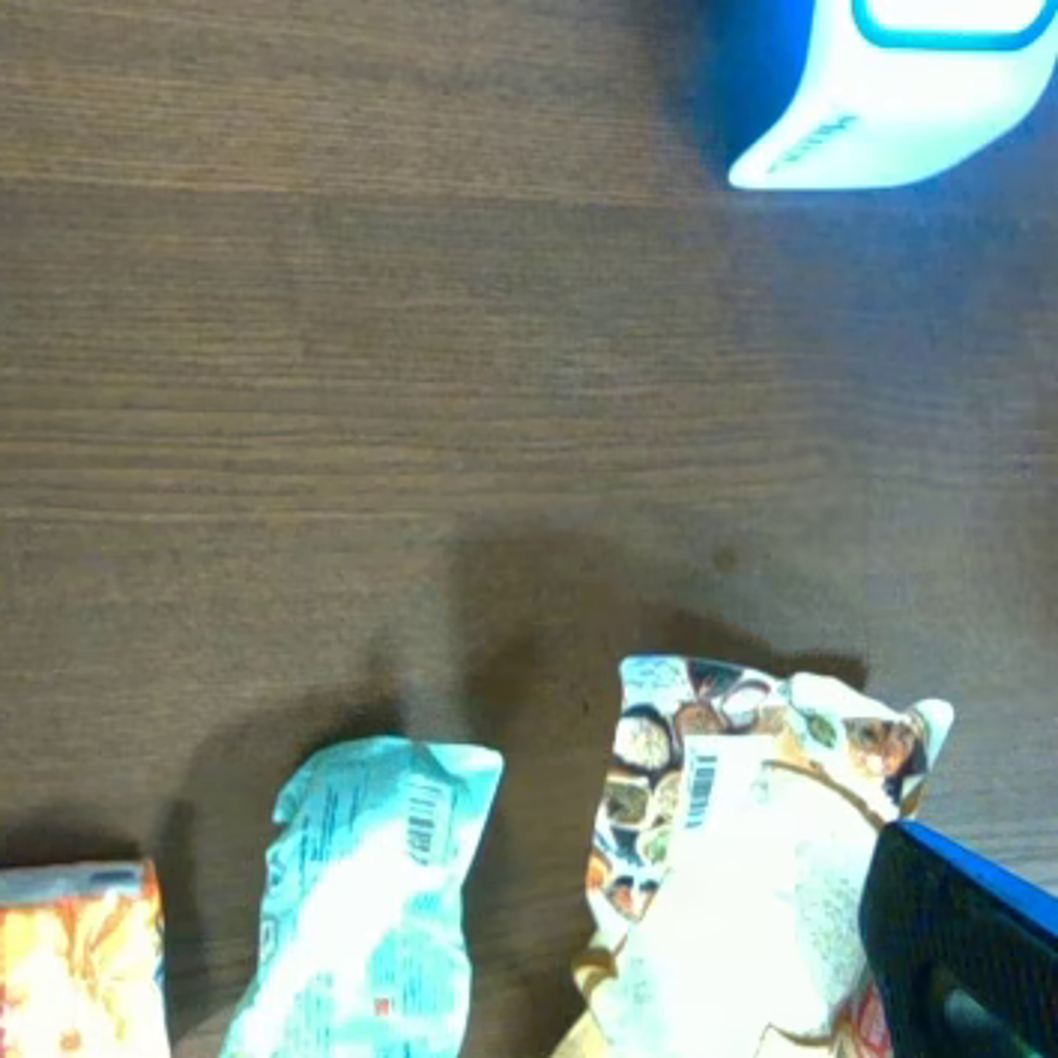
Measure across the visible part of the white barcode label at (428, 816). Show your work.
True span ≈ 2.6 cm
Opposite edges: (428, 778), (428, 865)
Span in pixels = 865 - 778 = 87 px
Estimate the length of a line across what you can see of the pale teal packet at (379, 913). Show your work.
True span ≈ 6.2 cm
Opposite edges: (263, 898), (461, 925)
Span in pixels = sqrt((461 - 263)^2 + (925 - 898)^2) = 200 px
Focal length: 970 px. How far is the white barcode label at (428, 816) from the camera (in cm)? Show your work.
Distance from the camera = focal length * true span / span in pixels = 970 * 2.6 / 87 = 29.0 cm
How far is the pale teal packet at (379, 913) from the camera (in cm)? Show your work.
Distance from the camera = focal length * true span / span in pixels = 970 * 6.2 / 200 = 30.1 cm
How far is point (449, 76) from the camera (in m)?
0.319
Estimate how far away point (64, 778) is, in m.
0.301
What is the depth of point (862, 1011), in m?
0.337
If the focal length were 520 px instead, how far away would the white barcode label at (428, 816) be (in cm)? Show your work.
Distance from the camera = focal length * true span / span in pixels = 520 * 2.6 / 87 = 15.5 cm
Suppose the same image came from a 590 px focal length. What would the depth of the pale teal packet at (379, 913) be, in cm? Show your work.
Distance from the camera = focal length * true span / span in pixels = 590 * 6.2 / 200 = 18.3 cm
